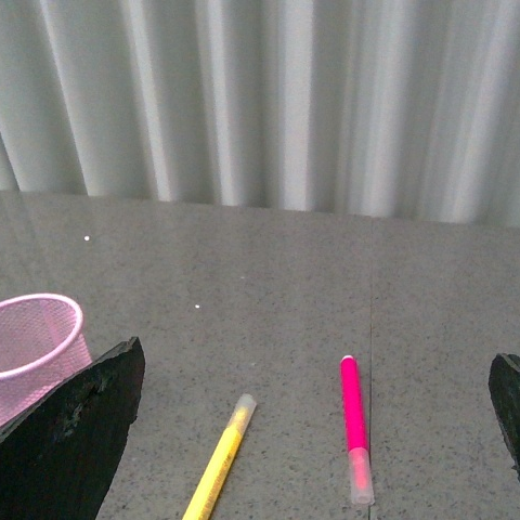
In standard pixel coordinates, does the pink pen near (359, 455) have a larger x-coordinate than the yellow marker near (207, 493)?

yes

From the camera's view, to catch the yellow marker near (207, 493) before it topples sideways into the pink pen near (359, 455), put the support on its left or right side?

right

